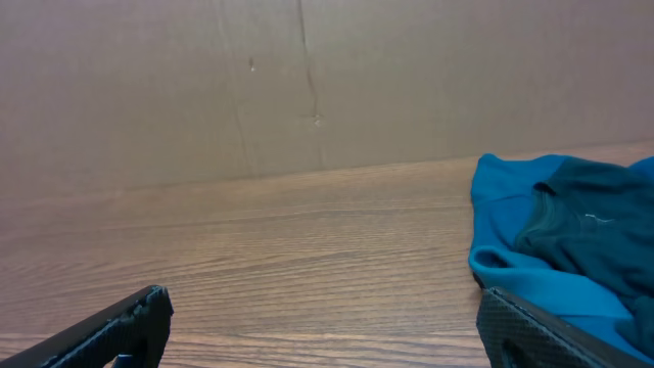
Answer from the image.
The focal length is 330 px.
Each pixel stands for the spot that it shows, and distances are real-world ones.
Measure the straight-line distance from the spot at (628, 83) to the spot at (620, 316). 0.476 meters.
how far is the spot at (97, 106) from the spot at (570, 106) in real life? 0.868 meters.
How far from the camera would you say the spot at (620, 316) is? 0.234 meters.
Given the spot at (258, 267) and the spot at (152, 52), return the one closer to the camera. The spot at (258, 267).
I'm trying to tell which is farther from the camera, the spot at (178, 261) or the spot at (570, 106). The spot at (570, 106).
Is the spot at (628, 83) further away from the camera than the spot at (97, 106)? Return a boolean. False
